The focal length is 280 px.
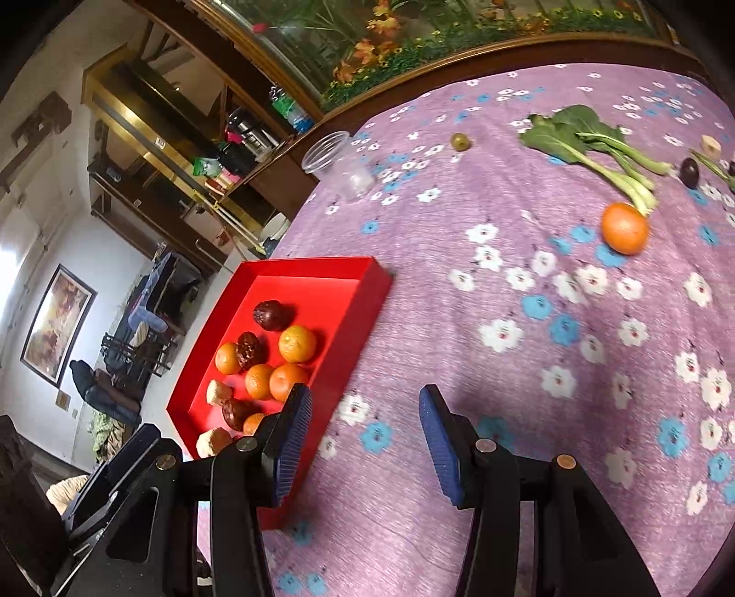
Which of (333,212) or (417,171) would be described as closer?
(417,171)

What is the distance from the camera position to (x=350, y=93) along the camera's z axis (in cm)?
102.9

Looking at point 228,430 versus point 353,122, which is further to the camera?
point 353,122

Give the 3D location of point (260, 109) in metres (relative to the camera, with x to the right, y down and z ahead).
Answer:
(-0.554, -1.119, 1.140)

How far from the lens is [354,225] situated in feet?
1.089

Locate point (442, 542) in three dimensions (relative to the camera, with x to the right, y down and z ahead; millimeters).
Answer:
(43, 122, 112)

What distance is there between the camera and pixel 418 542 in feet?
0.388

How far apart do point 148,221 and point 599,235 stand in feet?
12.976

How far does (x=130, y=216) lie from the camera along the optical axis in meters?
3.103

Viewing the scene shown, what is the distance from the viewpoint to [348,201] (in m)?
0.374

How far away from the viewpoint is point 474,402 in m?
0.148

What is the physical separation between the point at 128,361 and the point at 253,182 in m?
3.433

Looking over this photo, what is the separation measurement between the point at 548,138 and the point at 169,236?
12.616ft

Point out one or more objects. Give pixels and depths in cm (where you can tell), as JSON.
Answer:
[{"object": "clear plastic jar", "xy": [340, 166]}, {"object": "red tray", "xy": [368, 294], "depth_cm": 21.7}, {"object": "leafy greens", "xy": [593, 147]}, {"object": "small green fruit", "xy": [460, 141], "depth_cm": 27.5}]

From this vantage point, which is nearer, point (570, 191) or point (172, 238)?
point (570, 191)

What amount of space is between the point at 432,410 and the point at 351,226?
279 millimetres

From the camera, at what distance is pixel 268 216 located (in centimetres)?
204.7

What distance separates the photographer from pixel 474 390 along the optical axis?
0.152m
